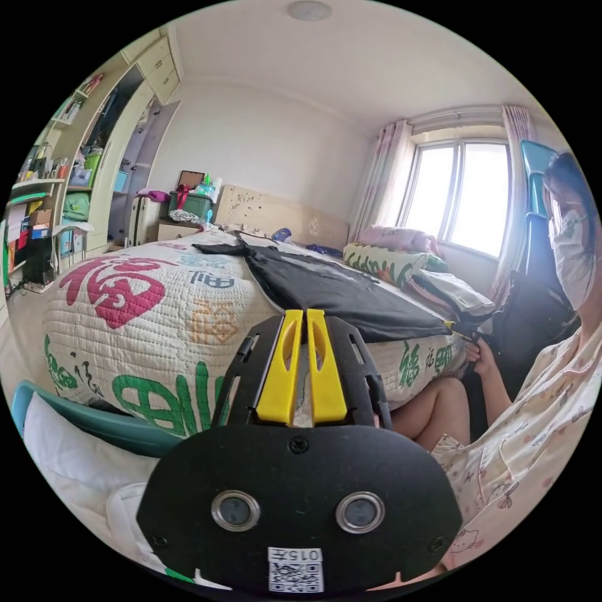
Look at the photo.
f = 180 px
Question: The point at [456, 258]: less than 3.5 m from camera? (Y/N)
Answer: Y

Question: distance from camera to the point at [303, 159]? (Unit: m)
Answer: approximately 2.363 m

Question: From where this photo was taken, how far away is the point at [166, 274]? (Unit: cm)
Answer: approximately 26.8 cm

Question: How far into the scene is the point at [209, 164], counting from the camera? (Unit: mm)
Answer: approximately 1936 mm

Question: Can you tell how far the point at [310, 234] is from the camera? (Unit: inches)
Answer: approximately 115.8 in

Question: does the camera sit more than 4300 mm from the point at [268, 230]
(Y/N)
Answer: N

